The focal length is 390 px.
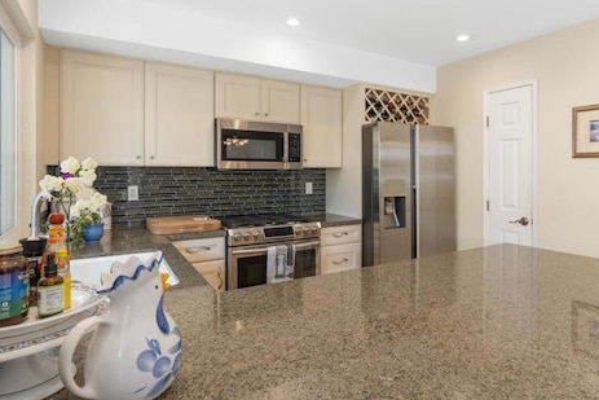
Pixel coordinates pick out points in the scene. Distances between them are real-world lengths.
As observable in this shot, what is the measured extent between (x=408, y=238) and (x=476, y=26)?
5.98 feet

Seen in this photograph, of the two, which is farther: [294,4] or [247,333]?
[294,4]

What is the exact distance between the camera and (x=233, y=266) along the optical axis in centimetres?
294

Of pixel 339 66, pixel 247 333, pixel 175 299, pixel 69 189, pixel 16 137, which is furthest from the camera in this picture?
pixel 339 66

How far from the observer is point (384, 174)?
3.30 m

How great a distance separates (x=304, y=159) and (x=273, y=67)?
35.5 inches

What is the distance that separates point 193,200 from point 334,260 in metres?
1.32

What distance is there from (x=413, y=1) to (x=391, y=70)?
118 centimetres

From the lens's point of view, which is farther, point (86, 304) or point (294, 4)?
point (294, 4)

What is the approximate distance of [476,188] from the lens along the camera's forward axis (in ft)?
11.1

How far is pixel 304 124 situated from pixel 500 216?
75.3 inches

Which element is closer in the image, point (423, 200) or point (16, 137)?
point (16, 137)

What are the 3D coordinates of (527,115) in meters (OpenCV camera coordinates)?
(1.85, -0.68, 2.94)

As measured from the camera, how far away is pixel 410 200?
3.42 metres

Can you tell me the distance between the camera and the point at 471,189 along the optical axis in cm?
345

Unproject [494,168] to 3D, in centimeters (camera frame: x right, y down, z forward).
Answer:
(171, -27, 322)

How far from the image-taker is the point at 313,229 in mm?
3231

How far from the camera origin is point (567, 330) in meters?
0.92

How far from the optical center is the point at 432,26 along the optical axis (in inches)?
108

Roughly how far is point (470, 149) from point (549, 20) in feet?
4.04

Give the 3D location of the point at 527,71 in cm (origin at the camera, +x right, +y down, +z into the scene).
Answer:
(185, -104, 293)

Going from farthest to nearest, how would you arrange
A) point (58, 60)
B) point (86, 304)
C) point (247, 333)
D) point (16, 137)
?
1. point (58, 60)
2. point (16, 137)
3. point (247, 333)
4. point (86, 304)

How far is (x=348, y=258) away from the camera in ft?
11.4
